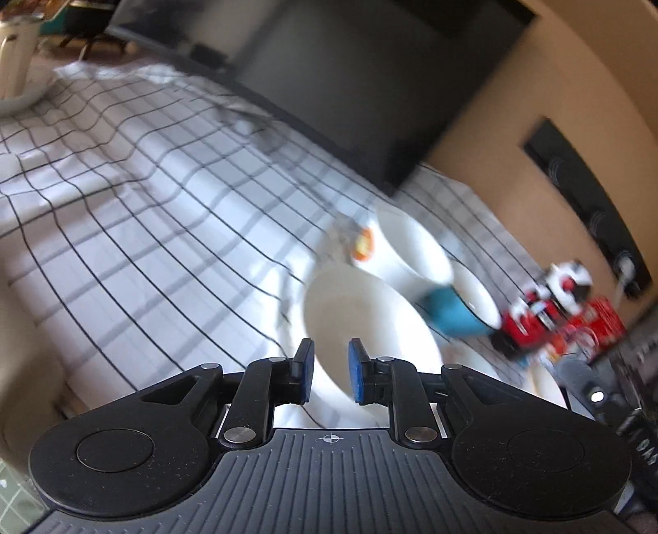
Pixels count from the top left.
farthest of the black-and-white checked tablecloth located at (136, 229) and the wide plain white ceramic bowl located at (362, 325)	The wide plain white ceramic bowl.
the black-and-white checked tablecloth located at (136, 229) to point (364, 313) straight line	253 mm.
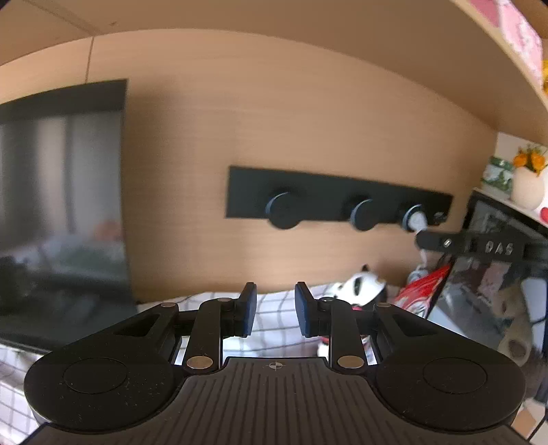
farthest of the wooden wall located at (308, 119) and point (301, 218)	Point (301, 218).
point (194, 194) to the wooden wall located at (308, 119) straight line	208 mm.
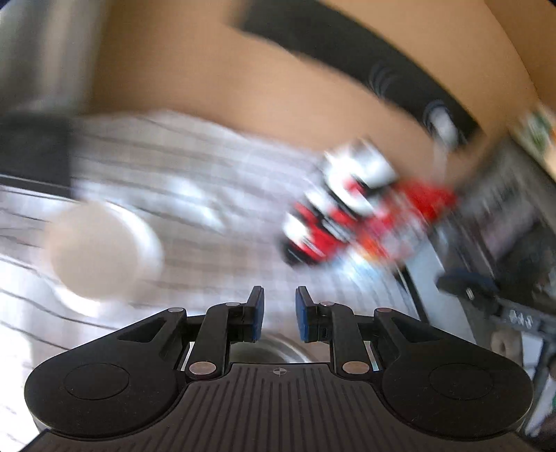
farthest of the pale cream bowl located at (94, 250) and point (285, 123)	Point (285, 123).
the checked cloth located at (209, 166) to the pale cream bowl located at (94, 250) straight line	219 mm.
